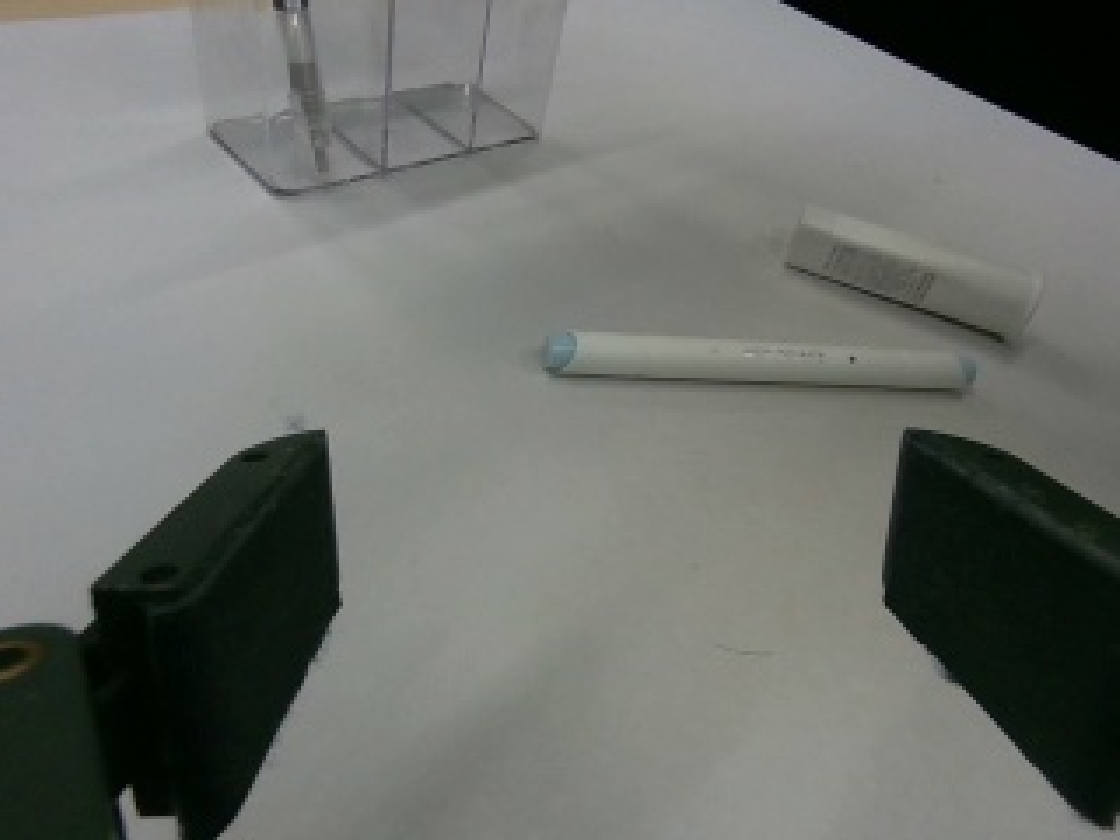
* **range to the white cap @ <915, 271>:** 28 cm
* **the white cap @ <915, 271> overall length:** 9 cm
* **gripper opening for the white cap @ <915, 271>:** 2 cm
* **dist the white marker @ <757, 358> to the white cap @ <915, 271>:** 9 cm
